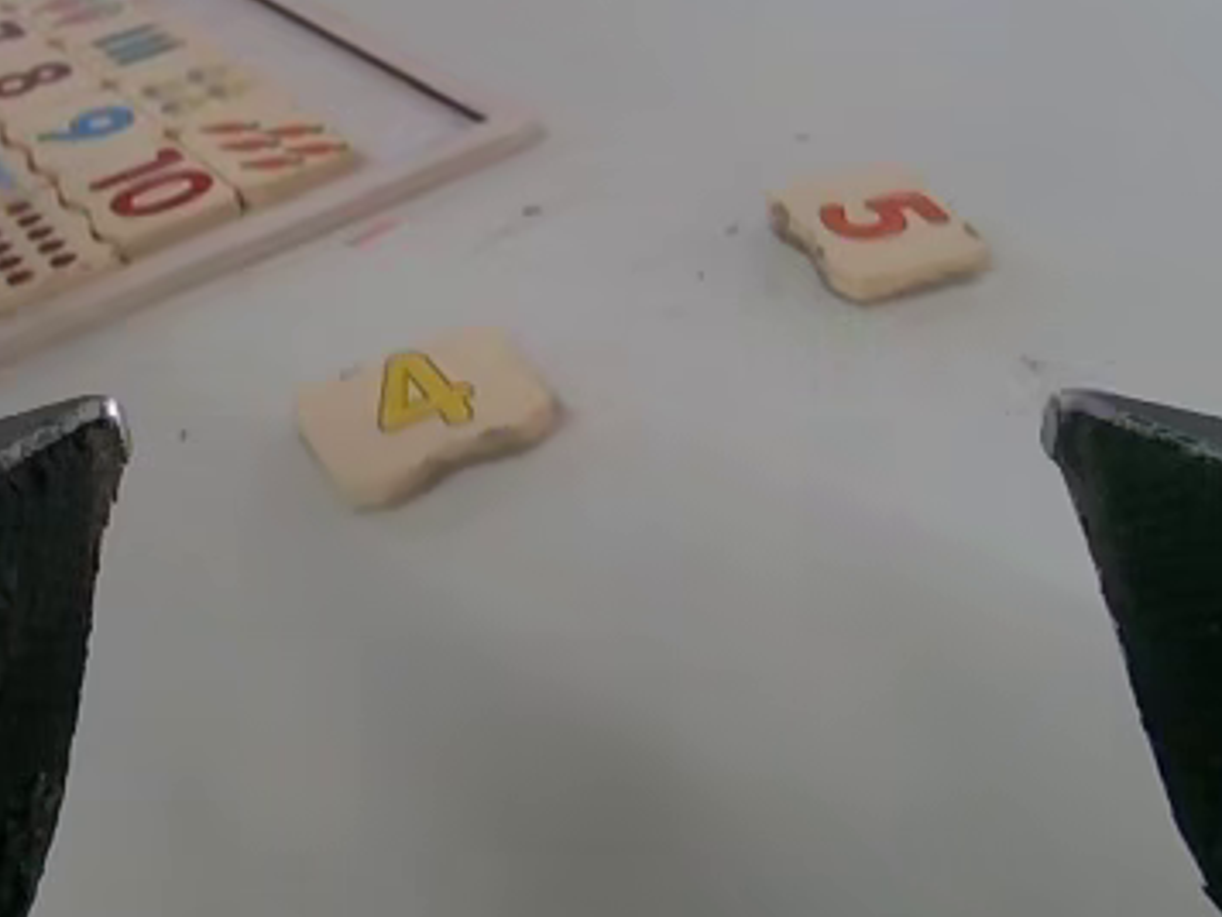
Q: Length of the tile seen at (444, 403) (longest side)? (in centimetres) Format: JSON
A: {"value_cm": 3.7}
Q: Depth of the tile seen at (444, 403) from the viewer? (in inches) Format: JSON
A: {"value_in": 8.2}
